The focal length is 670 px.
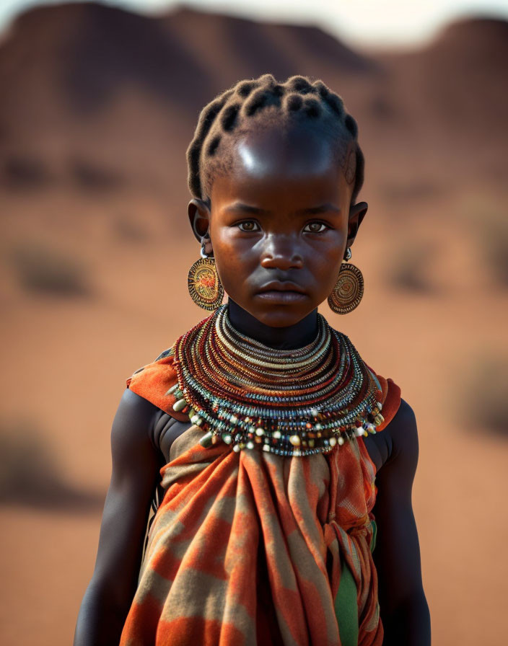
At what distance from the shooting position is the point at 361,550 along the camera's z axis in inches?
58.4

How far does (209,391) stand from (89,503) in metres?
4.98

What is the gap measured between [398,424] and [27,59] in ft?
52.3

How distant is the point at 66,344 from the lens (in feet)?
29.4

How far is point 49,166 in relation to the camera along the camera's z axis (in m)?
13.5

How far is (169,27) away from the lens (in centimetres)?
1664

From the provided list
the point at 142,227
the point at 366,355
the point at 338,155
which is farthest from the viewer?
the point at 142,227

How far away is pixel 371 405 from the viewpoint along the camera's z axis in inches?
60.9

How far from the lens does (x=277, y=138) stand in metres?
1.36

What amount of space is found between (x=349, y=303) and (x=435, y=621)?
12.5 ft

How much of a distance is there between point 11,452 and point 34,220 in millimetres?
6278

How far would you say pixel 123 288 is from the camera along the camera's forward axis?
10484 mm

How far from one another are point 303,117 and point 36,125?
14287mm

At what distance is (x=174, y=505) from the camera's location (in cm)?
141

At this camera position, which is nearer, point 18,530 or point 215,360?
point 215,360

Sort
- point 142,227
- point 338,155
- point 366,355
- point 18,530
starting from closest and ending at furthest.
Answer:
point 338,155 → point 18,530 → point 366,355 → point 142,227

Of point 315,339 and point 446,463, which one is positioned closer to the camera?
point 315,339

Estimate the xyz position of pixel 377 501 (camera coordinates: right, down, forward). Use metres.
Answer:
(0.30, 0.44, 1.65)

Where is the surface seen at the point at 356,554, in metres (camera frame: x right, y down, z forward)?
(0.22, 0.50, 1.45)

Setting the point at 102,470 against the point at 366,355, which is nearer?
the point at 102,470

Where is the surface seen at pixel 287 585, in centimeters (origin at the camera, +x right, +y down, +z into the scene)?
(7, 51, 130)

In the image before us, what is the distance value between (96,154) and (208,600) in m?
13.7

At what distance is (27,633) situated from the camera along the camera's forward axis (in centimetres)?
442
